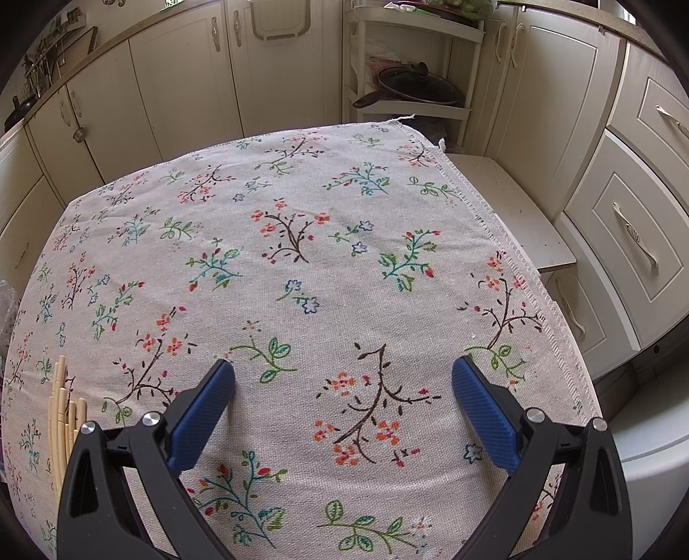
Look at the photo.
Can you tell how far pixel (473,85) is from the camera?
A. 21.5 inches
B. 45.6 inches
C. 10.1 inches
A. 21.5 inches
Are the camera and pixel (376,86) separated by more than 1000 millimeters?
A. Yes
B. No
B. No
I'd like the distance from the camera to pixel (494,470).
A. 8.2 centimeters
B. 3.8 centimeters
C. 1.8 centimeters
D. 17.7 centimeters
A. 8.2 centimeters
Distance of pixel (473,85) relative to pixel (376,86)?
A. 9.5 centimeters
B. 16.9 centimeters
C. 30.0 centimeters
C. 30.0 centimeters
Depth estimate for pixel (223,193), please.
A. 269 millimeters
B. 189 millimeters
B. 189 millimeters
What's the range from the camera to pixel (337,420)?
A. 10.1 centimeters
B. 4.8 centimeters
A. 10.1 centimeters
